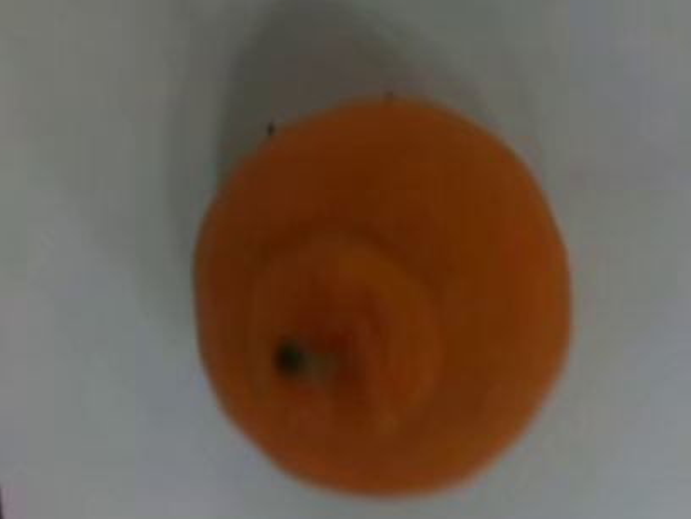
Query: How far back from the lens is the spot at (205, 507)?
Result: Close to 26.6 centimeters.
Query: Work out how far the spot at (38, 195) is from the camera's viewpoint.
Result: About 25.8 centimeters.
Query: Give me the depth of the spot at (497, 468).
Result: Maybe 26.1 centimeters.
Query: How far is the spot at (364, 55) from the spot at (205, 507)?
Result: They're about 12.3 centimeters apart.
Query: Tell me if the spot at (364, 55) is beyond 40 centimeters from the camera. Answer yes or no.
Result: No.
Query: What's the as-the-crow-flies distance from the spot at (26, 467) to the spot at (497, 468)?
Result: Best guess: 12.2 centimeters.
Query: camera to the spot at (29, 445) distance pls
Result: It's roughly 26.7 centimeters from the lens.
Query: What is the distance between the spot at (38, 195) and the spot at (105, 428), measured point to point?
Result: Just about 6.2 centimeters.
